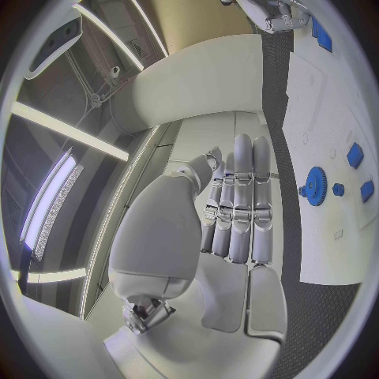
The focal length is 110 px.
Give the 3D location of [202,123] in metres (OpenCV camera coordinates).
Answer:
(0.171, -0.815, 1.512)

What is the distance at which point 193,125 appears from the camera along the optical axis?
1.557 m

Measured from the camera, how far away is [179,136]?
153.8 cm

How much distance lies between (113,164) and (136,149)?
41.4 centimetres

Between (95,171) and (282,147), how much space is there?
6.274ft

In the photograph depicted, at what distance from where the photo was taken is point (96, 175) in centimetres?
117.2

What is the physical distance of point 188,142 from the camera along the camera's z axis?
141.3 centimetres

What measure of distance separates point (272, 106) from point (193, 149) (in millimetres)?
1041

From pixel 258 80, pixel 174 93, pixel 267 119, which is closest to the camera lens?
pixel 267 119

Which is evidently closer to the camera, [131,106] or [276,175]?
[276,175]

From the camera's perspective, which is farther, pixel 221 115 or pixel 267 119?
pixel 221 115

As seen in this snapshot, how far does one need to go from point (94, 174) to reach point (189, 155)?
135.5 cm

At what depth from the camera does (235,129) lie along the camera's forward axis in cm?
125.5

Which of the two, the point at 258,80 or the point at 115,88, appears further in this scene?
the point at 115,88

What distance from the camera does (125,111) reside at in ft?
4.438

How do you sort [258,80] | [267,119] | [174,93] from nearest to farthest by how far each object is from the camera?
[267,119], [258,80], [174,93]

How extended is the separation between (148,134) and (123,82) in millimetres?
980

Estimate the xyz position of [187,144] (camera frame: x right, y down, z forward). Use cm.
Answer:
(-5.0, -50.4, 140.4)

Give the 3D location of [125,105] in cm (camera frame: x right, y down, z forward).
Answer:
(-102.0, -105.4, 128.2)

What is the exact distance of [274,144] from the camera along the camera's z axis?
0.376 meters

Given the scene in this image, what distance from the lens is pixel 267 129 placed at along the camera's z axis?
1100mm

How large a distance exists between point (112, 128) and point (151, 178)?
1028 millimetres

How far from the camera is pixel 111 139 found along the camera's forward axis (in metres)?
1.449
